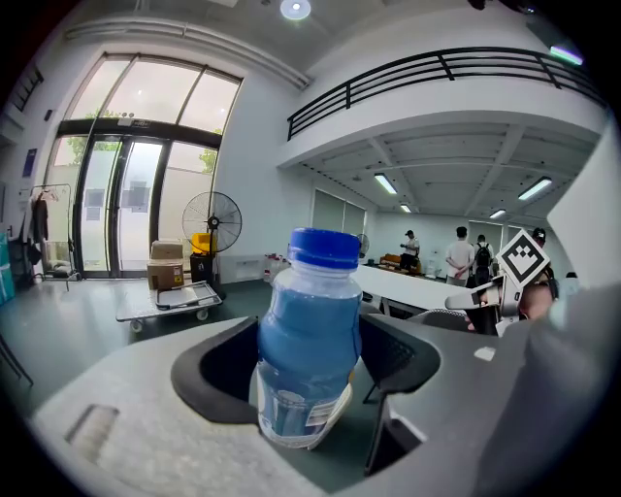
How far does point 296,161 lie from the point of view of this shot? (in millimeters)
Around 2636 mm.
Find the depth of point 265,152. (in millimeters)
Around 2715 mm.
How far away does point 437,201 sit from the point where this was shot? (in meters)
Around 4.090 m.
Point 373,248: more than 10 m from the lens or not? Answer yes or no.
No.
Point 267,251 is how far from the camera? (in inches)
Around 120.7 in.
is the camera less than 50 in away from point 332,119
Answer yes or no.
No.
